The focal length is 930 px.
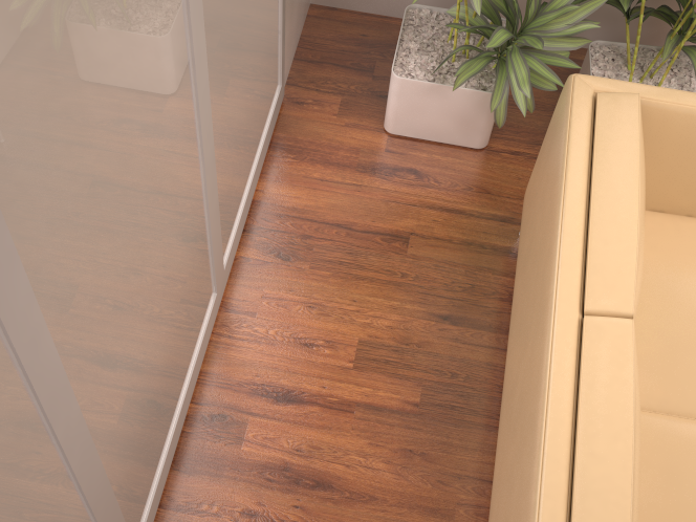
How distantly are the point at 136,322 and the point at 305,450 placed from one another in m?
0.96

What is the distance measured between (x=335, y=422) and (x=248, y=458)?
1.02ft

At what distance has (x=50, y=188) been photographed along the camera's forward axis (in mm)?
1534

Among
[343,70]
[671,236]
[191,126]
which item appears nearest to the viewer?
[191,126]

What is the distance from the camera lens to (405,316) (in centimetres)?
329

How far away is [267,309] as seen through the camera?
10.7 ft

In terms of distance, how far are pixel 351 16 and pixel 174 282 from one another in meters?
2.07

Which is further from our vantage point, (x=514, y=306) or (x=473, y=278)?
(x=473, y=278)

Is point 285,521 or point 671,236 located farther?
point 671,236

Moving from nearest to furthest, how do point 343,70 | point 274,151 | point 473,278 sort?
point 473,278 < point 274,151 < point 343,70

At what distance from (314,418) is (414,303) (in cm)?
59

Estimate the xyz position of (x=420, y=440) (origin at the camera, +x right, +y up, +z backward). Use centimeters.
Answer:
(24, -59, -301)

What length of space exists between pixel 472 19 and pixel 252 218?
3.57ft

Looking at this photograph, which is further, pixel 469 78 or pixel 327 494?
pixel 469 78

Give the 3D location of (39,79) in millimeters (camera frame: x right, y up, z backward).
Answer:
(-472, 277, -1419)

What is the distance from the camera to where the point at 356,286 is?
3349 mm

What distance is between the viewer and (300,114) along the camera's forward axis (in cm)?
383

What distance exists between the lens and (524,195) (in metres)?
3.38

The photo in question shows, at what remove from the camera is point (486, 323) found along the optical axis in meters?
3.29

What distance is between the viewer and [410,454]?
9.77 ft

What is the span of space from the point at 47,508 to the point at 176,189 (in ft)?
2.99

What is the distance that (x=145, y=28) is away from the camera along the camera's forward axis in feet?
6.23

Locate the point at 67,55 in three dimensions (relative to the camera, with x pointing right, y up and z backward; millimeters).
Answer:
(-456, 334, -1515)
